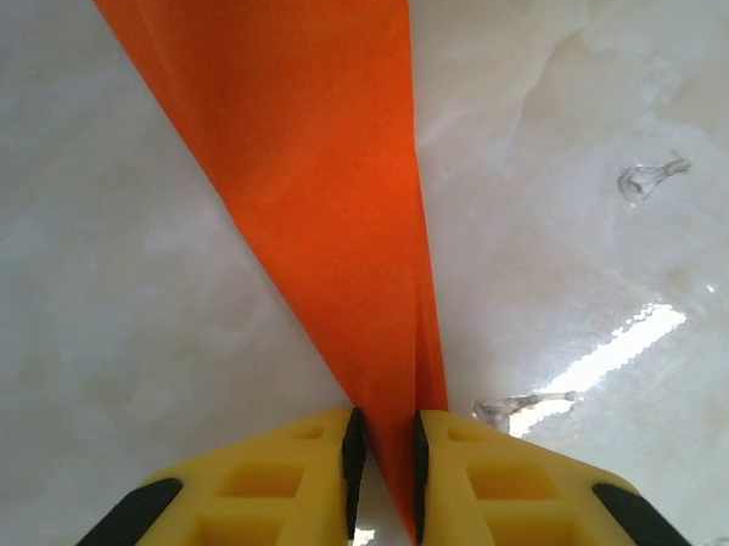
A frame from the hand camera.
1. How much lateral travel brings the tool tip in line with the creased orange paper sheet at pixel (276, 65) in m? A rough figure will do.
left by 0.02 metres
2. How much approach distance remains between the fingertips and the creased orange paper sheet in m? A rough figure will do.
0.02 metres
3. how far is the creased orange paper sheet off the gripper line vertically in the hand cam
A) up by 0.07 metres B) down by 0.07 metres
A
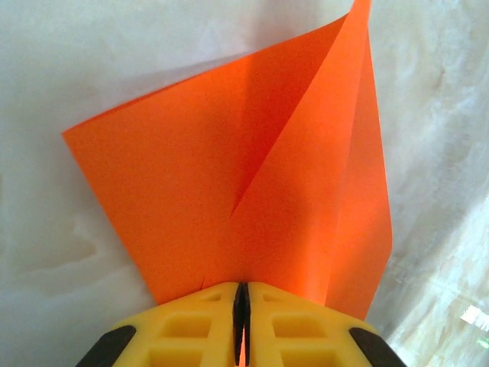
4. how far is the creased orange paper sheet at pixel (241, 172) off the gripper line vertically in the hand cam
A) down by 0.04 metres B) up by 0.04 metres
B
